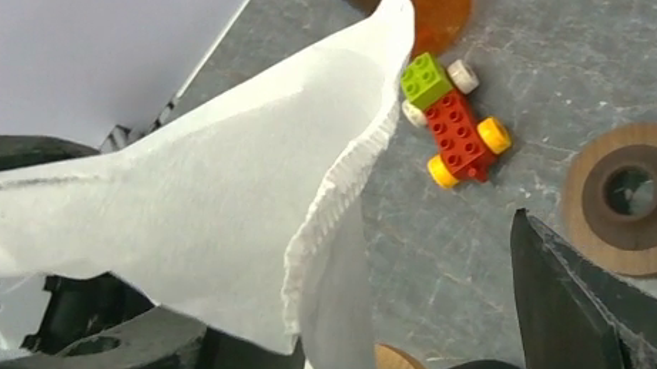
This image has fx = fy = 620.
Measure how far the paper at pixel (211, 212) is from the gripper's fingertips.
0.060 m.
